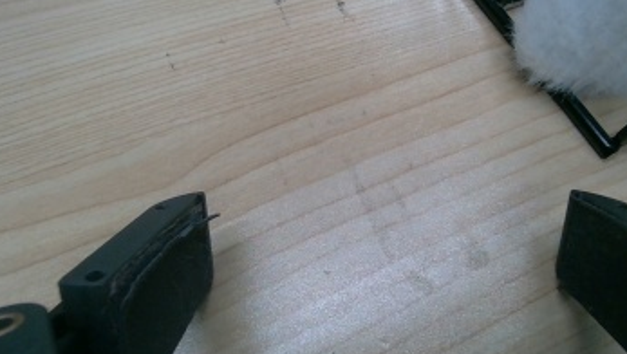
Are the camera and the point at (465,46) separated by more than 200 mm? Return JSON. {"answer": false}
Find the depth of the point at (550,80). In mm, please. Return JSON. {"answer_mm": 121}
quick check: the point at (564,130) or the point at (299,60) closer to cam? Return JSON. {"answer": "point at (564,130)"}
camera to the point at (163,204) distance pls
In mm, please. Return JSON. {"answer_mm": 84}
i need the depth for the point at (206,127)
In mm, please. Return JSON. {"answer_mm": 130}
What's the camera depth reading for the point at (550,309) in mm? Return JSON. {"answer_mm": 93}
